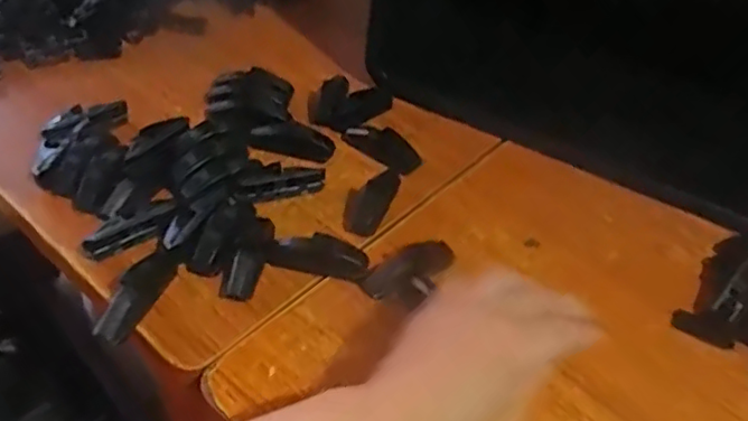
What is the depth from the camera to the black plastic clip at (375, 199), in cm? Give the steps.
Edge pixels: (389, 169), (355, 234)
Real size across the line of sight ≈ 5.9 cm
Size in pixels = √((389 − 355)² + (234 − 169)²) = 73 px
Focal length ≈ 670 px
Depth = focal length × real size ÷ size in pixels = 670 × 5.9 ÷ 73 = 54.2 cm
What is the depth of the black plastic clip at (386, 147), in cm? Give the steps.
Edge pixels: (348, 128), (417, 168)
Real size across the line of sight ≈ 6.9 cm
Size in pixels = √((417 − 348)² + (168 − 128)²) = 80 px
Depth = focal length × real size ÷ size in pixels = 670 × 6.9 ÷ 80 = 57.8 cm
